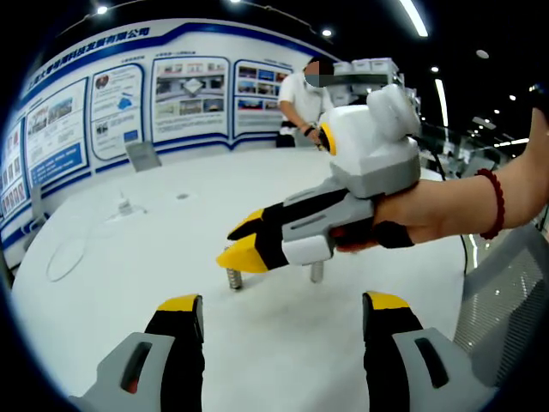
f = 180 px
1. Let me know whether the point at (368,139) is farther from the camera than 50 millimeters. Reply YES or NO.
YES
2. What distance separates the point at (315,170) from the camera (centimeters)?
71.9
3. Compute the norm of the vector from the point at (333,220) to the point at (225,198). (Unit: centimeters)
36.2
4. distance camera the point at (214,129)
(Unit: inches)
77.3
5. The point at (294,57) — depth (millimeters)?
2087
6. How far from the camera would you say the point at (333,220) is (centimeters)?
11.6
